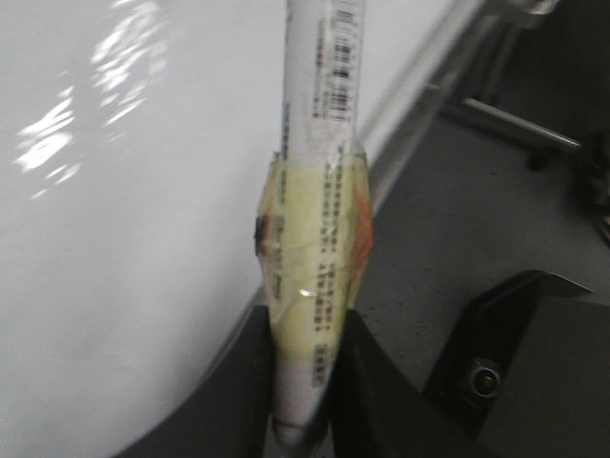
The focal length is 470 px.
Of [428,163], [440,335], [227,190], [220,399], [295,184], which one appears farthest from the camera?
[428,163]

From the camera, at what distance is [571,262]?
3.527ft

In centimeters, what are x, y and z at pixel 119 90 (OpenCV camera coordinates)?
(-7.7, -4.9, 19.5)

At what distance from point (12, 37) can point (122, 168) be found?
6.0 cm

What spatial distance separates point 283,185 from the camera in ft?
0.319

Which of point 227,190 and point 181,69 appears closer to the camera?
point 181,69

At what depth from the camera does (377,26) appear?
27.2cm

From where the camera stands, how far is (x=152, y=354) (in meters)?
0.224

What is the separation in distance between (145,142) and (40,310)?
80 millimetres

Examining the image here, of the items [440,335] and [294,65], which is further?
[440,335]

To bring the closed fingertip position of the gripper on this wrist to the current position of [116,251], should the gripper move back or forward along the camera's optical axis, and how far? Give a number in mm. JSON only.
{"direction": "forward", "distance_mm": 89}

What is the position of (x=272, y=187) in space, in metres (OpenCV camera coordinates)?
(-0.007, -0.005, 0.100)

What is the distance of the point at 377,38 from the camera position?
0.274 m

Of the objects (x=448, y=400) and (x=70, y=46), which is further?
(x=448, y=400)

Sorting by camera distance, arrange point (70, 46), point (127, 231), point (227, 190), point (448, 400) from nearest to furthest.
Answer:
point (70, 46) → point (127, 231) → point (227, 190) → point (448, 400)

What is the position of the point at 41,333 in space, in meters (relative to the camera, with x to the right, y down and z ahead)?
(-0.107, 0.050, 0.192)

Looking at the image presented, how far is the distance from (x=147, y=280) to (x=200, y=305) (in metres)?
0.032

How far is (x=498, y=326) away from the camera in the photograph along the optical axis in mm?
901

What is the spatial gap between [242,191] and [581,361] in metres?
0.645

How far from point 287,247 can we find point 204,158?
137 millimetres

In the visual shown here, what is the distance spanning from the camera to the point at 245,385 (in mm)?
79

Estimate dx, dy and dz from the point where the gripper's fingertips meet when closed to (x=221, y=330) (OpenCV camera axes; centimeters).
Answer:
(-4.4, 3.0, 13.0)

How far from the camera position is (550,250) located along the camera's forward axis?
1087mm

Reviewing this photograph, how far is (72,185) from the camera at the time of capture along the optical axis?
0.623 ft

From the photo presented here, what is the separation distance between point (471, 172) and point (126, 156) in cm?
108.1

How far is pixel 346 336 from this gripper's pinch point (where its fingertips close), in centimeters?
2.1

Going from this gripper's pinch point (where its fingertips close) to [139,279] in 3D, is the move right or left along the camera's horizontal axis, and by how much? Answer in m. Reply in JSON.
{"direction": "left", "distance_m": 0.075}
